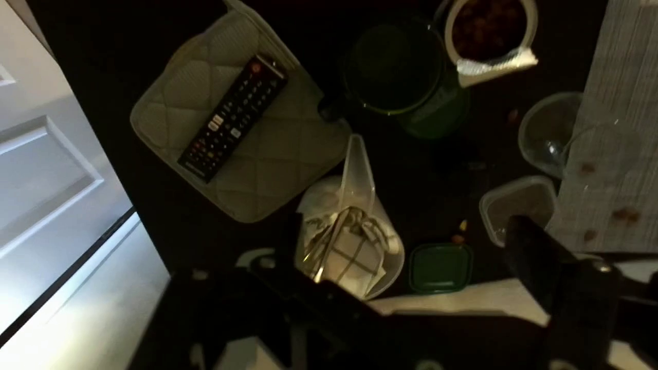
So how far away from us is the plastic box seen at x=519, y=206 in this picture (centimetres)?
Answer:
51.7 centimetres
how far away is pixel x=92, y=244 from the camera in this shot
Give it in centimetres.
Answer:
107.9 centimetres
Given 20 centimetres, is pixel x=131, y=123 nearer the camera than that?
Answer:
nope
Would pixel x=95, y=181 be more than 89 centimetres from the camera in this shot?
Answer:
yep
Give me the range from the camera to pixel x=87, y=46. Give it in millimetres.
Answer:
461 millimetres
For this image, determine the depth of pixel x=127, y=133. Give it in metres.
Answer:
0.510 metres
